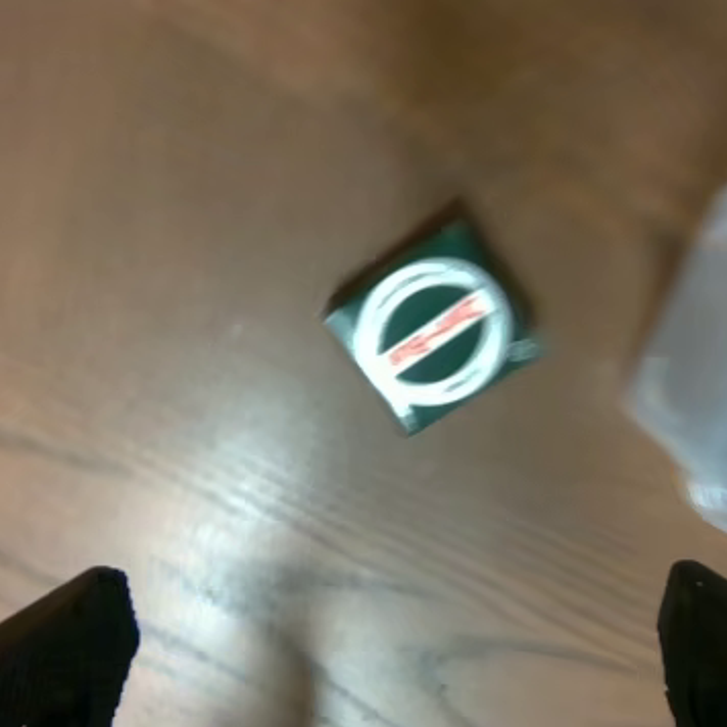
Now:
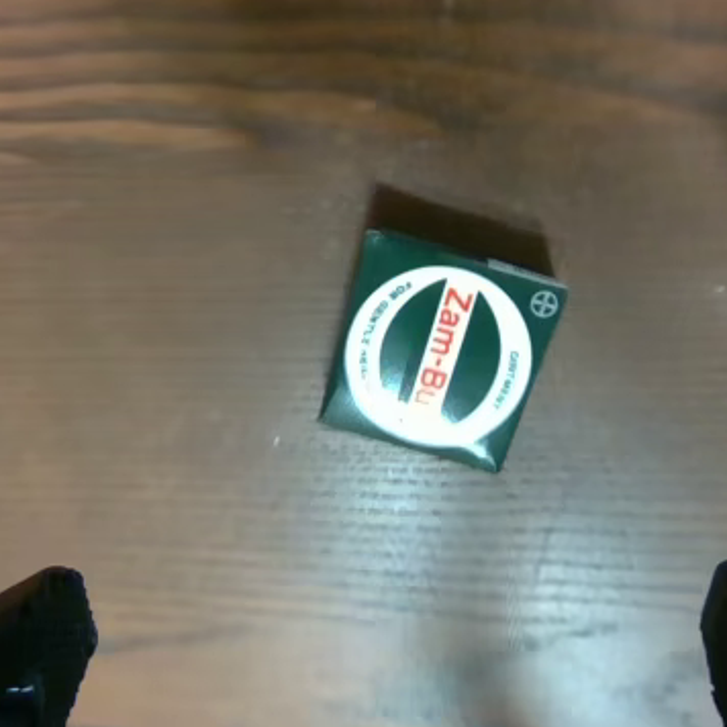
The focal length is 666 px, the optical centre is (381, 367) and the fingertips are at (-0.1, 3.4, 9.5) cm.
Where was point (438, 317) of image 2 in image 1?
[450, 310]
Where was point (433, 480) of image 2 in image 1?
[343, 416]
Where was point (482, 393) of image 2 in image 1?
[438, 378]
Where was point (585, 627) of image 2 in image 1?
[402, 584]
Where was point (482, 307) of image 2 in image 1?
[481, 325]
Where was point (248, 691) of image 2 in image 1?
[105, 528]
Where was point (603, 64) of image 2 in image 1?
[596, 173]
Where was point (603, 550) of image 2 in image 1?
[439, 526]
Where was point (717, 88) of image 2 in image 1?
[657, 224]
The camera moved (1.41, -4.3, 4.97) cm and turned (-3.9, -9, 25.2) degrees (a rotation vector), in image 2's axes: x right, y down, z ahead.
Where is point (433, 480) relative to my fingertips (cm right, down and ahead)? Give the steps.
In image 1: (343, 416)
Lens distortion: small
With the camera's turn undone = (343, 416) rotated by (3.9, 9, -25.2) degrees = (459, 361)
Shift in y = 361 - 480 = -119 px
Pixels from centre = 361 - 367 = -6 px
Depth = (focal length * move down - pixels from centre * move ahead) / shift = (666 * (-4.3) - (-6) * 4.97) / (-119) = (-2863.8 - (-29.82)) / (-119) = -2833.98 / (-119) = 23.8 cm
Right of the camera = (x - centre x) * depth / focal length = (433 - 381) * 23.8 / 666 = 1.9 cm
Down from the camera = (y - centre y) * depth / focal length = (480 - 367) * 23.8 / 666 = 4.0 cm
From the fingertips = (right, down, depth) - fingertips = (1.9, 4.0, 23.8) - (-0.1, 3.4, 9.5) = (2.0, 0.6, 14.3) cm
Is that point where the fingertips would close? no
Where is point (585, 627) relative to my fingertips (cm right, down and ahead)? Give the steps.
In image 1: (402, 584)
Lens distortion: small
With the camera's turn undone = (402, 584) rotated by (3.9, 9, -25.2) degrees = (586, 489)
Shift in y = 489 - 627 = -138 px
Pixels from centre = 489 - 367 = 122 px
Depth = (focal length * move down - pixels from centre * move ahead) / shift = (666 * (-4.3) - 122 * 4.97) / (-138) = (-2863.8 - 606.34) / (-138) = -3470.14 / (-138) = 25.1 cm
Right of the camera ~ 7.8 cm
Down from the camera ~ 9.9 cm
From the fingertips = (right, down, depth) - fingertips = (7.8, 9.9, 25.1) - (-0.1, 3.4, 9.5) = (7.9, 6.5, 15.6) cm
Is that point where the fingertips would close? no
